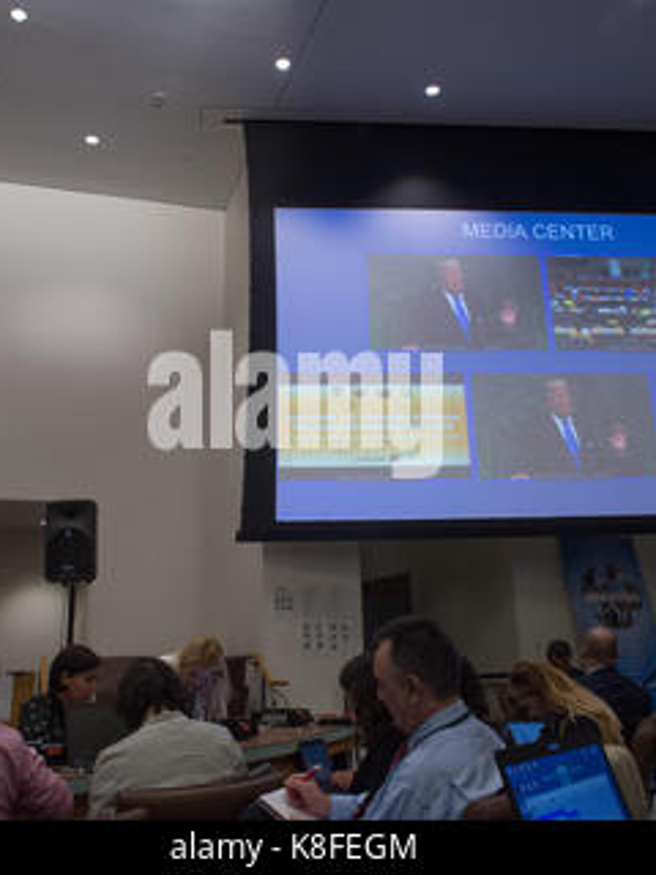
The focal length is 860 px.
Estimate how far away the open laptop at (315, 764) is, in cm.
252.3
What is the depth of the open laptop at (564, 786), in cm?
115.4
